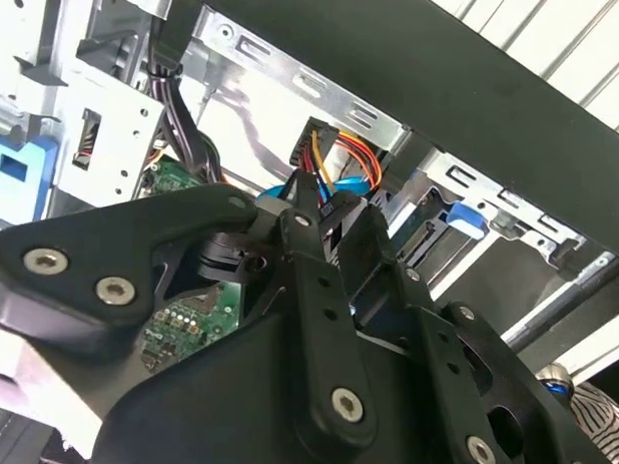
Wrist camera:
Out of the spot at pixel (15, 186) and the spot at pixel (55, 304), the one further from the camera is the spot at pixel (15, 186).
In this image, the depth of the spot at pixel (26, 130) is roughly 16 centimetres.
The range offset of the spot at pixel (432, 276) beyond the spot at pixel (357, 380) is 13 centimetres.
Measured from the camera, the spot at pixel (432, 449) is 7 centimetres away.
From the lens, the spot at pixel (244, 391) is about 6 centimetres away.
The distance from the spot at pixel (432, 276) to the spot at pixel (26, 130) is 19 centimetres.
